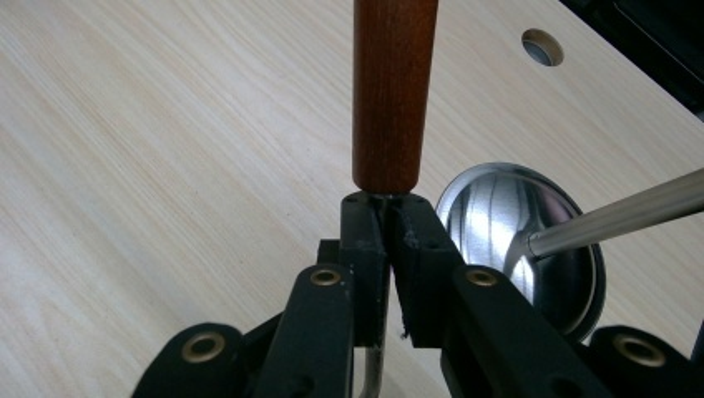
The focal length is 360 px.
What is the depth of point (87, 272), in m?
0.204
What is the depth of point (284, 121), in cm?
26.8
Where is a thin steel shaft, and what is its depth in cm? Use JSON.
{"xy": [673, 199], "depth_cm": 16.8}
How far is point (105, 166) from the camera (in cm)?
22.7
